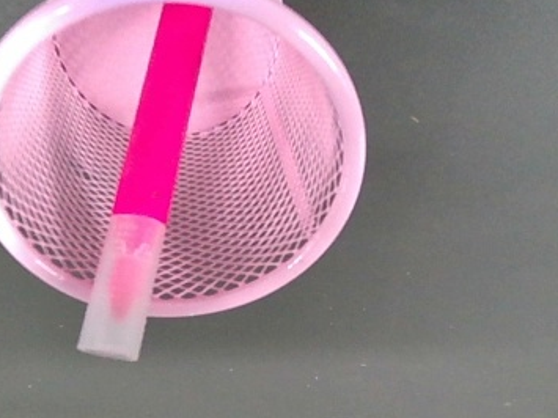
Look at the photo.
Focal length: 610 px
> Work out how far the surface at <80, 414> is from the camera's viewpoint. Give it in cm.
32.2
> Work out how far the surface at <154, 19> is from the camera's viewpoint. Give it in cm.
20.5
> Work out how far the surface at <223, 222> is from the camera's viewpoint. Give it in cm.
18.6
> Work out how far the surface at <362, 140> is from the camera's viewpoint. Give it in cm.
14.2
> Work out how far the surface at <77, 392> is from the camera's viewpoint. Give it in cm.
31.2
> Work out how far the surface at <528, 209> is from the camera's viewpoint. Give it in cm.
28.9
